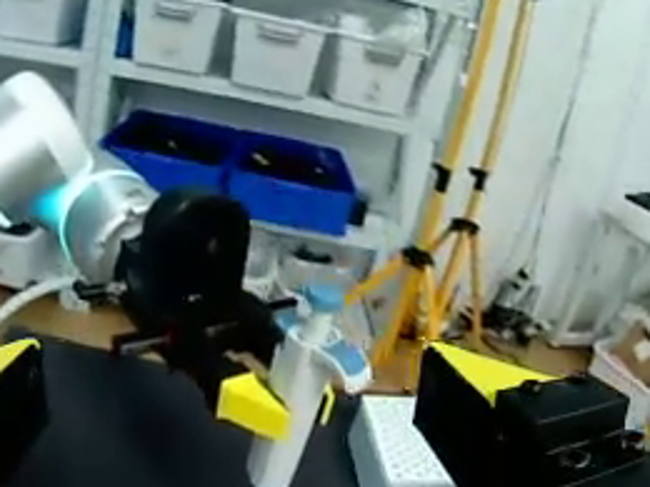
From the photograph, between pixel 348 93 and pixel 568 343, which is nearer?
pixel 348 93

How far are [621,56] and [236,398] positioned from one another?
2.72 m

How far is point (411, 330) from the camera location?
2266 mm

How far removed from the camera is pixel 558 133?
2346 mm

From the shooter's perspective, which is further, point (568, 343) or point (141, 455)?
point (568, 343)

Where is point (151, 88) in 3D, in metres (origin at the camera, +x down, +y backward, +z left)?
(-0.644, -2.050, 0.721)

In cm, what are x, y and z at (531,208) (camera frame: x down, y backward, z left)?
(-14.3, -248.7, -103.1)

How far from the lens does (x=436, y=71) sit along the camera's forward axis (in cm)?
203.5

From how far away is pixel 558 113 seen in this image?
7.565 ft

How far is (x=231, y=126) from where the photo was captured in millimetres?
2165

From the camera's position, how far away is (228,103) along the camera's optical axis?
2.12m

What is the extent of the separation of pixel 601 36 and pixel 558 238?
41.10 inches

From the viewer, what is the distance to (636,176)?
8.314 feet

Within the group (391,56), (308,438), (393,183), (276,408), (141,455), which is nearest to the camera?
(276,408)

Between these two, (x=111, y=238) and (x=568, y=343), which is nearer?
(x=111, y=238)

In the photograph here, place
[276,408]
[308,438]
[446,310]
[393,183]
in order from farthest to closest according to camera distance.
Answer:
1. [446,310]
2. [393,183]
3. [308,438]
4. [276,408]

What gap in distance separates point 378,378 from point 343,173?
80.1cm

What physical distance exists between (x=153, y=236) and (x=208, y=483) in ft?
0.99

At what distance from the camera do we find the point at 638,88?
2.34 meters

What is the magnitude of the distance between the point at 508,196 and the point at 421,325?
0.76 meters

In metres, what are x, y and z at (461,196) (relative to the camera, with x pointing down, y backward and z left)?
(-0.202, -2.359, -0.627)

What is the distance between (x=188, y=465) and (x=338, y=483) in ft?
0.52

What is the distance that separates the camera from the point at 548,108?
90.10 inches
